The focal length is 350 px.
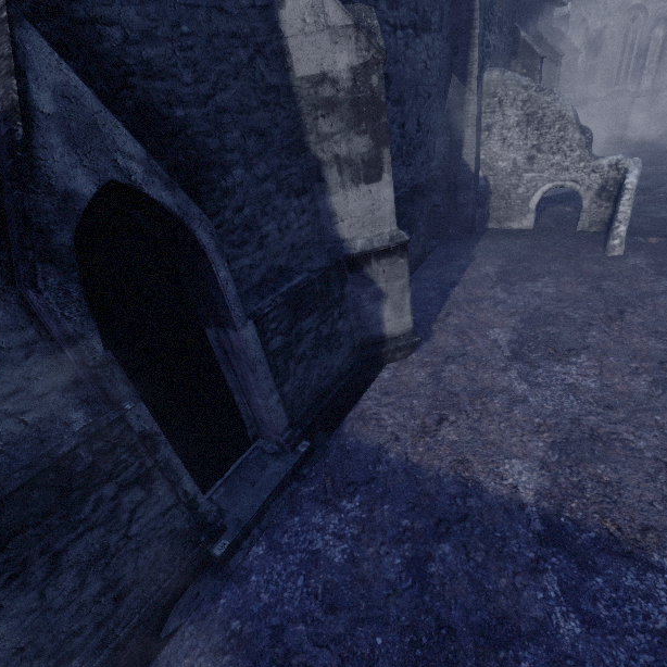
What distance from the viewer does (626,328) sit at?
653cm

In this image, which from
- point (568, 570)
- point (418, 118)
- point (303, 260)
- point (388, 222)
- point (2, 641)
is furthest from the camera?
point (418, 118)

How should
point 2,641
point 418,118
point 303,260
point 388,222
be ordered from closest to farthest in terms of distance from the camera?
point 2,641
point 303,260
point 388,222
point 418,118

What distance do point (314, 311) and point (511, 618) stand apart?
4231 millimetres

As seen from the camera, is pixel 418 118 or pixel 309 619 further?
pixel 418 118

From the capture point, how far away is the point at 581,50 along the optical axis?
64.6 ft

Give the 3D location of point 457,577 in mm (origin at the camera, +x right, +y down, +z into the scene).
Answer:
(1325, 2598, 3651)

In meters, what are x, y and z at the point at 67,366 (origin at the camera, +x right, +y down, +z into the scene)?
(-2.32, 0.29, 3.05)

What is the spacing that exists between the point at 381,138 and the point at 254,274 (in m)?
2.84

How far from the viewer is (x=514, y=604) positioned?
3368mm

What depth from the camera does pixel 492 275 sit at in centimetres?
939

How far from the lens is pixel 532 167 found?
10825mm

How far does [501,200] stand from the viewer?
11.9 meters

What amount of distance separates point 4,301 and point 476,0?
1251cm

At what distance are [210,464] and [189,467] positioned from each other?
33 cm

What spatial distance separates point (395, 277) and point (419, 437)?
2780mm

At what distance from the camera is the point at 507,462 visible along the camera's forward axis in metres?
4.67

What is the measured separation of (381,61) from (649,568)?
21.9 ft

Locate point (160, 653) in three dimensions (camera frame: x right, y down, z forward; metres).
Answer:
(-1.80, 3.32, 3.57)

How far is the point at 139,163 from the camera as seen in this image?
3047mm

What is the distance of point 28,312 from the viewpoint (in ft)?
9.11

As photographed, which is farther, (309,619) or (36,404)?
(309,619)
